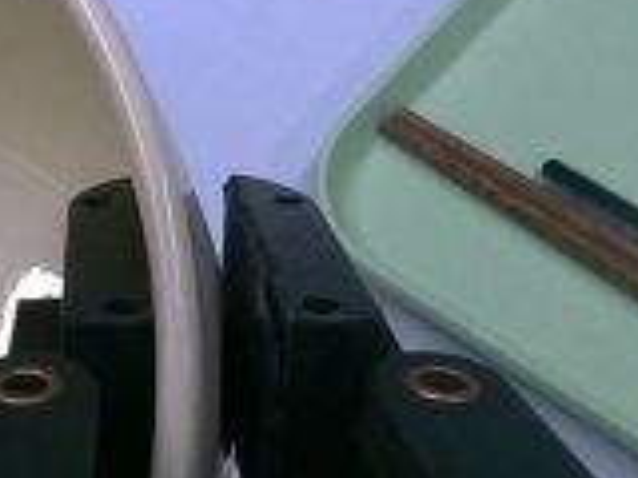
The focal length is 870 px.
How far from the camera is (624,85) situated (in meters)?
0.255

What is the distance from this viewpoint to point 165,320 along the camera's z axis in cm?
8.3

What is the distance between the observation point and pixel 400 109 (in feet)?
0.831

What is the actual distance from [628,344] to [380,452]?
0.157 meters

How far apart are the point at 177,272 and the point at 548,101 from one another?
189 millimetres

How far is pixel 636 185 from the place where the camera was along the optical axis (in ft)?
0.784

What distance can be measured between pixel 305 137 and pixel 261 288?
0.174m

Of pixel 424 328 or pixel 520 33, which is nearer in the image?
pixel 424 328

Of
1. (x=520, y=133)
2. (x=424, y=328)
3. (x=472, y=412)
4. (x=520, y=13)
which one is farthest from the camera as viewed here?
(x=520, y=13)

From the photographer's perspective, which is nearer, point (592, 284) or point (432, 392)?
point (432, 392)

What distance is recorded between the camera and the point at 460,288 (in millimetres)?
228

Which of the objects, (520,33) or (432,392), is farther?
(520,33)

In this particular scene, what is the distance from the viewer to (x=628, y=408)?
0.210m

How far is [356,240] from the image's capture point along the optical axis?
0.234 m

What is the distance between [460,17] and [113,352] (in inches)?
8.05

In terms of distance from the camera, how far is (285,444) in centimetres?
8.3

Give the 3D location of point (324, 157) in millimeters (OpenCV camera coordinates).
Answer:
(0, -22, 239)

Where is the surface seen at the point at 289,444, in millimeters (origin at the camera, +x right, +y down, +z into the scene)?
(-3, 20, 83)

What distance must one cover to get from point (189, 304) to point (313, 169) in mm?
172

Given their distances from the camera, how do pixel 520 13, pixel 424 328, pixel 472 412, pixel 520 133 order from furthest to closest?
1. pixel 520 13
2. pixel 520 133
3. pixel 424 328
4. pixel 472 412

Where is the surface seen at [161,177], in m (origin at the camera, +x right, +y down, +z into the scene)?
(-0.016, -0.006, 0.089)

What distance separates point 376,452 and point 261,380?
1.5 centimetres

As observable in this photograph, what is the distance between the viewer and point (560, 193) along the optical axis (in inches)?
9.28
